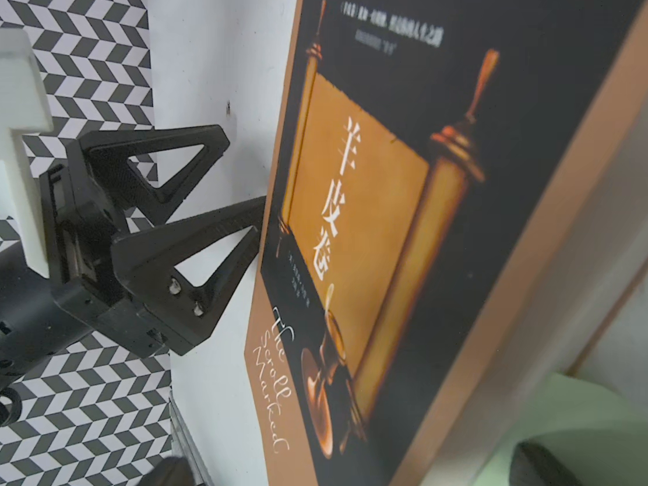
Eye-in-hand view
Does moving the book at [433, 181] to the image centre require decreasing its x-coordinate?
A: no
B: yes
B
Would a robot that believes the book at [433, 181] is further left than the sticky note at [584, 424] in this view be mistaken?
A: yes
B: no
B
If the camera image were accidentally flipped horizontally twice, which side of the gripper would the sticky note at [584, 424] be on, right or left?
A: right
B: left
A
Going from the bottom of the image toward the top, which do you get to later: the book at [433, 181] or the sticky note at [584, 424]?
A: the sticky note
B: the book
B
